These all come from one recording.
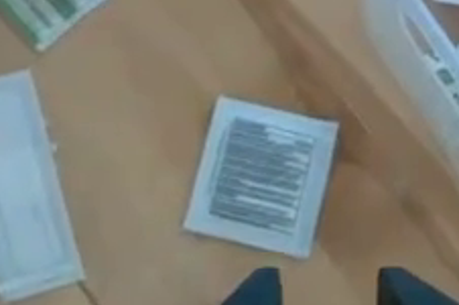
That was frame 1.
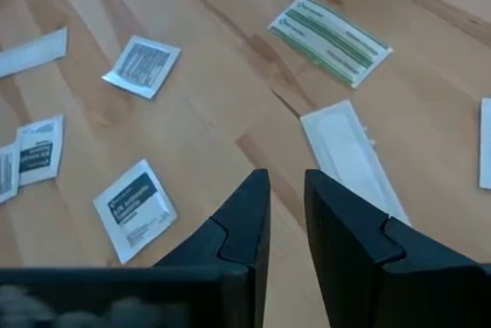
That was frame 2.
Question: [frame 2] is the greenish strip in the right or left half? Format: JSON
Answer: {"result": "right"}

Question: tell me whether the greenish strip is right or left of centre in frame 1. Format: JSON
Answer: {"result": "left"}

